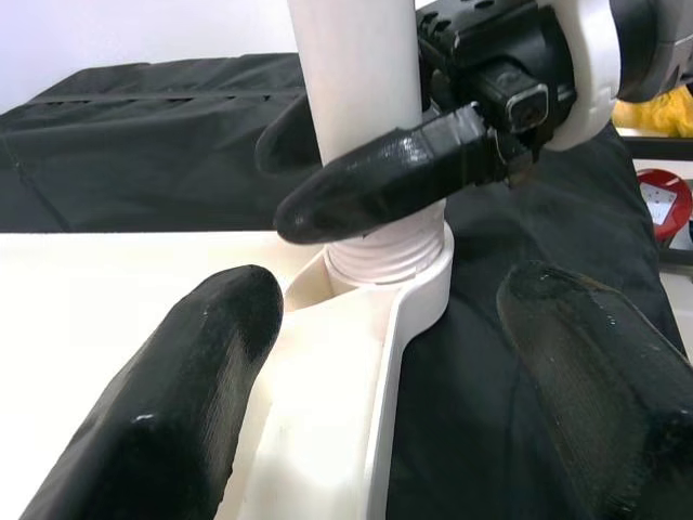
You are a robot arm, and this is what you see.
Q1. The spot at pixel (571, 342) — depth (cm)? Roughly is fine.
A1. 7 cm

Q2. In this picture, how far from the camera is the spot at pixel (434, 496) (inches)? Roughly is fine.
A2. 5 in

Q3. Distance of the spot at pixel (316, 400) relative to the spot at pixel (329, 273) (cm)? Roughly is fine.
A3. 5 cm

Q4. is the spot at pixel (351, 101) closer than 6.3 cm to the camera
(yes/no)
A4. no

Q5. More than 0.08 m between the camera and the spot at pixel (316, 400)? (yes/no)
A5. yes

